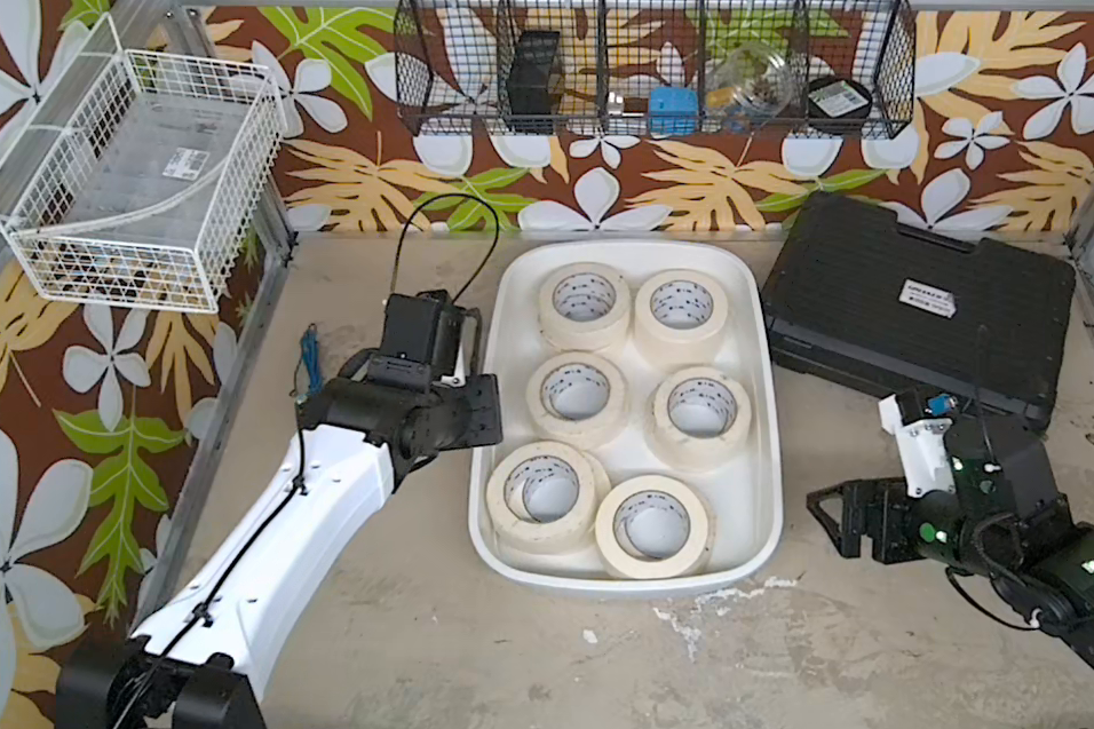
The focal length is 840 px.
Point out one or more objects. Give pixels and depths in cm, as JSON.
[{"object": "black wire basket", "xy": [520, 58], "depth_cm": 101.5}, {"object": "black box in basket", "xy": [533, 60], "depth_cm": 101.8}, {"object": "white wire basket", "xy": [131, 168], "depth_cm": 79.2}, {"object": "blue item in basket", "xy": [674, 110], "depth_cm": 96.9}]
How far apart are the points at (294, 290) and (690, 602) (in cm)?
71.0
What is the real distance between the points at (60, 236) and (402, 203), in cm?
58.1
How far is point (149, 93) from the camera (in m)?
0.868
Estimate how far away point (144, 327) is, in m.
0.942
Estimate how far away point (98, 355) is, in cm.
86.3
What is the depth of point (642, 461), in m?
0.999
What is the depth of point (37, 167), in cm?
71.9
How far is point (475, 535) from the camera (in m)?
0.845
